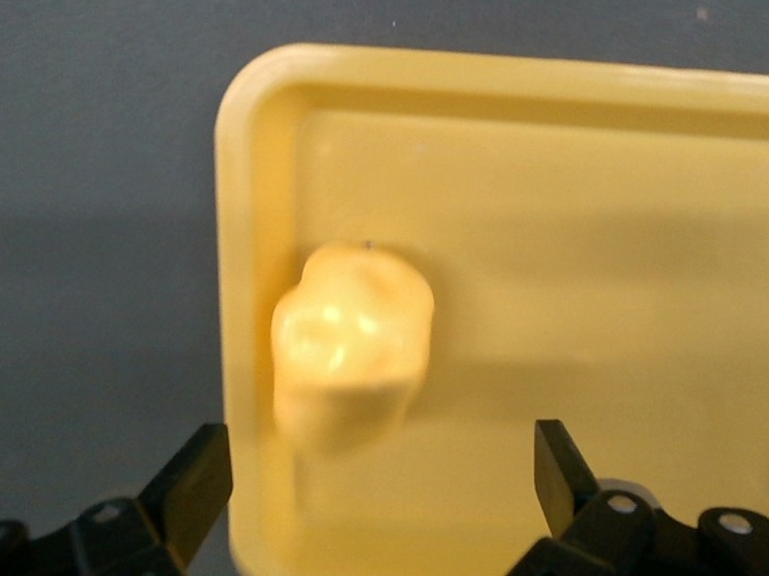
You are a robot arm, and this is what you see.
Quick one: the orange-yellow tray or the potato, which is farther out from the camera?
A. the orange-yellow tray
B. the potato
A. the orange-yellow tray
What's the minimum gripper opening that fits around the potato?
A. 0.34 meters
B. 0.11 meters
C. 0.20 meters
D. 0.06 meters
D. 0.06 meters
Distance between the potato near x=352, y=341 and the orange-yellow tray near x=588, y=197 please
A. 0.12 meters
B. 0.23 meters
A. 0.12 meters
